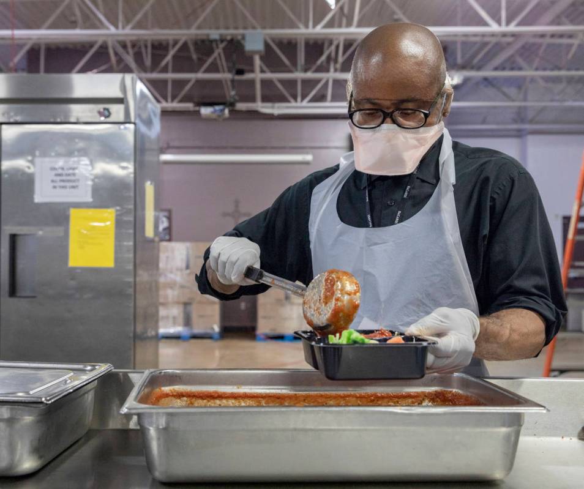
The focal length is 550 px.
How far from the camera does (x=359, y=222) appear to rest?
5.73 ft

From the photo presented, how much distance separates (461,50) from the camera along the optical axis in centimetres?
967

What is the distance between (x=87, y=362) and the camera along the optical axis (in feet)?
11.1

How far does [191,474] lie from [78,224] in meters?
2.63

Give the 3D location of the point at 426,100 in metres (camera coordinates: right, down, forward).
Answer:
(0.38, -0.41, 1.57)

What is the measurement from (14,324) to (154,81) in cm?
778

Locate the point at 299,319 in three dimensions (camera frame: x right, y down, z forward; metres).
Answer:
(0.13, 1.27, 9.43)

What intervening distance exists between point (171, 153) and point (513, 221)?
33.2 ft

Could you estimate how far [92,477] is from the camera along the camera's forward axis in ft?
3.68

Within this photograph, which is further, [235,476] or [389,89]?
[389,89]

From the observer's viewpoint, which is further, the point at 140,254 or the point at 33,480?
the point at 140,254

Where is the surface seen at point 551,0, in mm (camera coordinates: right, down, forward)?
(3484, -3275, 7406)

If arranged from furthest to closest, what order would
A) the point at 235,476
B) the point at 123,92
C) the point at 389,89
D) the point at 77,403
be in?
the point at 123,92 > the point at 389,89 > the point at 77,403 > the point at 235,476

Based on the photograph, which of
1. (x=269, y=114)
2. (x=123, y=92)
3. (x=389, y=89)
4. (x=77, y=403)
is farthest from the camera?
(x=269, y=114)

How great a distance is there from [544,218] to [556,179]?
11.9 metres

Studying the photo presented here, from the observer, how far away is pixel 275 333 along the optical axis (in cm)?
956

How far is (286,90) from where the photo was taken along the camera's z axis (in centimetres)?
1047

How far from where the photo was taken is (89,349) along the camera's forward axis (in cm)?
333

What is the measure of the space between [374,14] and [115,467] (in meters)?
7.93

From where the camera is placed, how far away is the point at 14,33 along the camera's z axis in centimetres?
669

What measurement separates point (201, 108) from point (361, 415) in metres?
8.09

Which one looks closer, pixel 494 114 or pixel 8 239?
pixel 8 239

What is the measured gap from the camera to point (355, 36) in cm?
709
